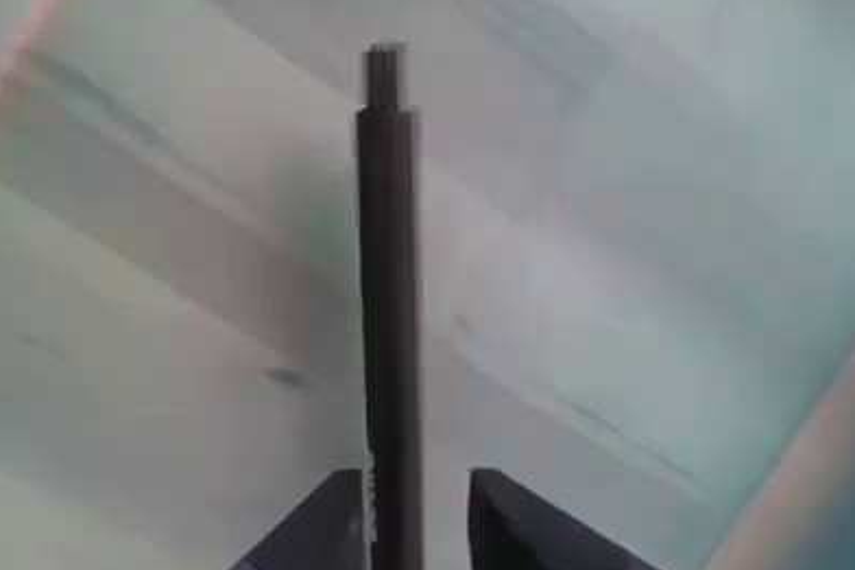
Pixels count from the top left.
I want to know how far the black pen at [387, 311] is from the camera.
Roughly 5.0 in.

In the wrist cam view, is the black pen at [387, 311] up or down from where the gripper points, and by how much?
I'd say 0.9 in up.

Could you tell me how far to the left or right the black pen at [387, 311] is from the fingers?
Should be 0.2 in left.

